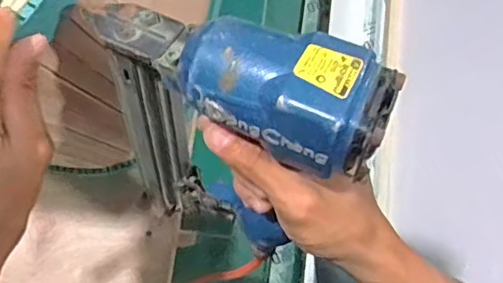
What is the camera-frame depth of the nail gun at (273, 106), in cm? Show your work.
Edges: (119, 81), (404, 81)
Actual span across the line of sight ≈ 18.4 cm
Span in pixels = 404 − 119 = 285 px
Focal length ≈ 540 px
Distance = focal length × actual span ÷ span in pixels = 540 × 18.4 ÷ 285 = 34.9 cm
